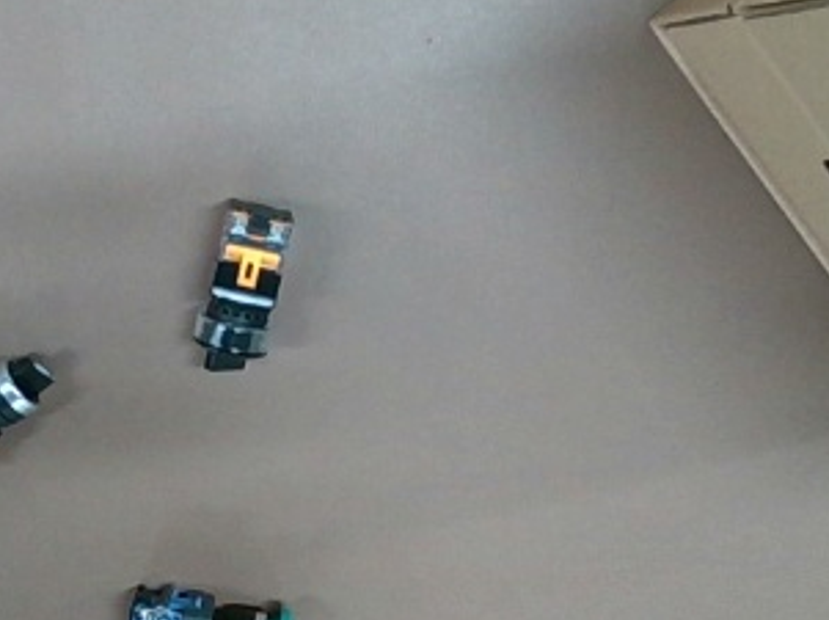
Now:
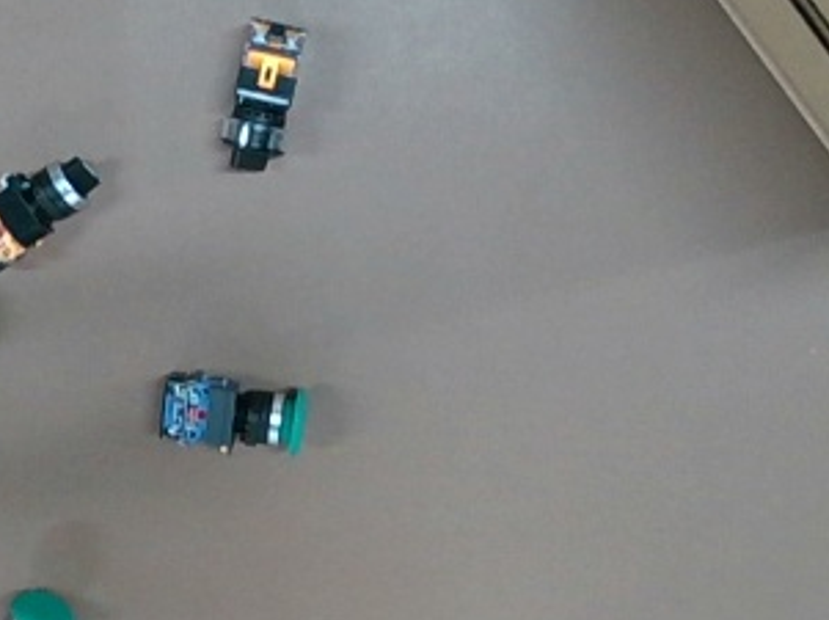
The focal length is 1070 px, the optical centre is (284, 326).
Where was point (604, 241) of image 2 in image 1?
[627, 440]
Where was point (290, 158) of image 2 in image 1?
[273, 353]
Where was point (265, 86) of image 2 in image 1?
[246, 284]
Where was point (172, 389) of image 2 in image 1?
[138, 616]
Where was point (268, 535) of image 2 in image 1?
out of view
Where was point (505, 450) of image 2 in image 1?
out of view
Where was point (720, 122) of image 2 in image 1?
[758, 311]
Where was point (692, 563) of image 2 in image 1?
out of view
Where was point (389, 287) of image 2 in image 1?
[385, 493]
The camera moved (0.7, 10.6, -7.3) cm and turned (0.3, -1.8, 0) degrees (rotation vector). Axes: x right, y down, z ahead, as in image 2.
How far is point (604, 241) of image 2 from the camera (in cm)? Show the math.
Same point in image 1: (627, 440)
Lens distortion: small
With the camera's turn undone = (627, 440) rotated by (-0.3, 1.8, 0) degrees = (665, 447)
Disparity in y = 447 - 241 = 206 px
Pixels from centre = 447 - 326 = 121 px
Depth = (focal length · move down - pixels from centre · move ahead) / disparity = (1070 · 10.6 - 121 · (-7.3)) / 206 = (11342 - (-883.3)) / 206 = 12225.3 / 206 = 59.3 cm
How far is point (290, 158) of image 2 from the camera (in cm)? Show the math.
Same point in image 1: (273, 353)
Lens distortion: small
With the camera's turn undone = (273, 353) rotated by (-0.3, 1.8, 0) degrees = (307, 359)
Disparity in y = 359 - 158 = 201 px
Pixels from centre = 359 - 326 = 33 px
Depth = (focal length · move down - pixels from centre · move ahead) / disparity = (1070 · 10.6 - 33 · (-7.3)) / 201 = (11342 - (-240.9)) / 201 = 11582.9 / 201 = 57.6 cm
